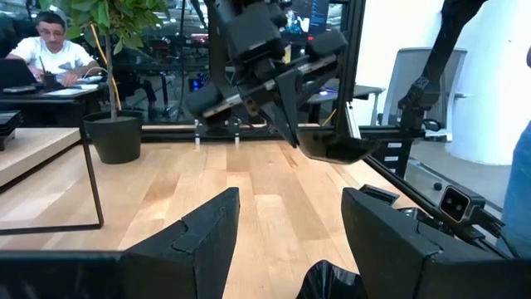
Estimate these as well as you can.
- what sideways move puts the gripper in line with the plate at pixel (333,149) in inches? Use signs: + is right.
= 2.2
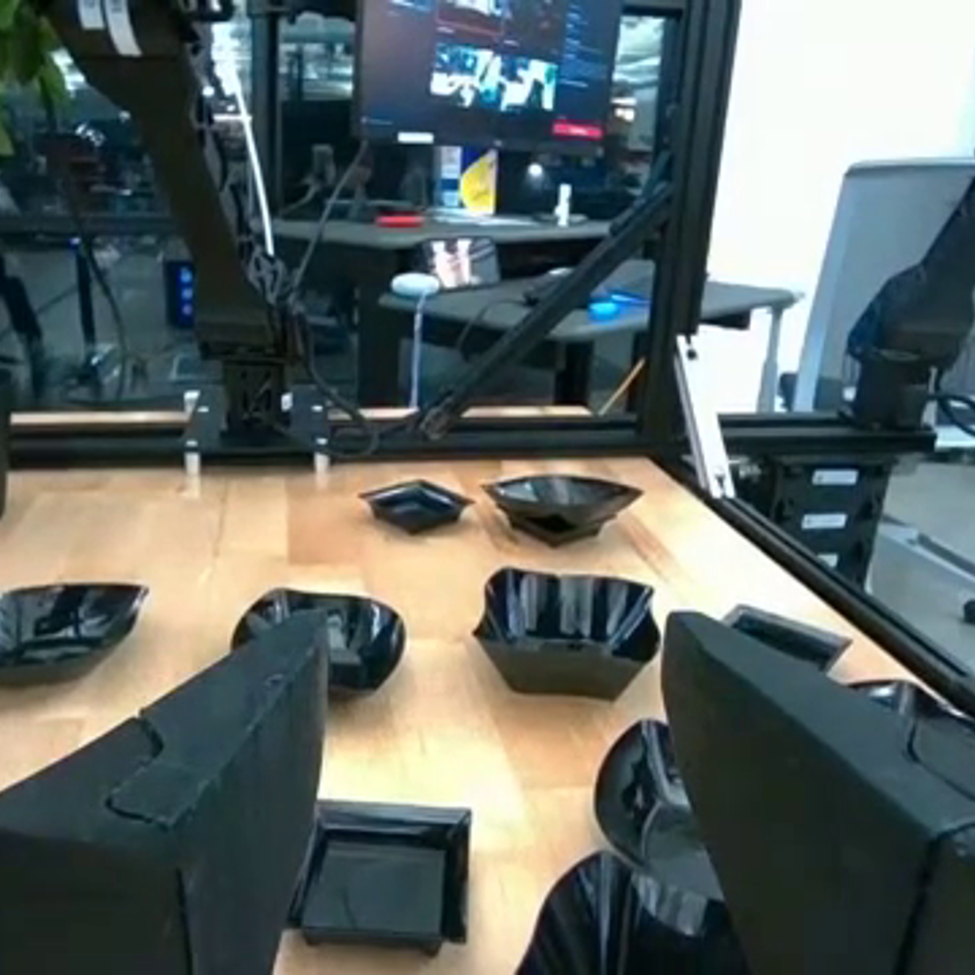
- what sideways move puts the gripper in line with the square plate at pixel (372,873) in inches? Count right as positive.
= -1.1
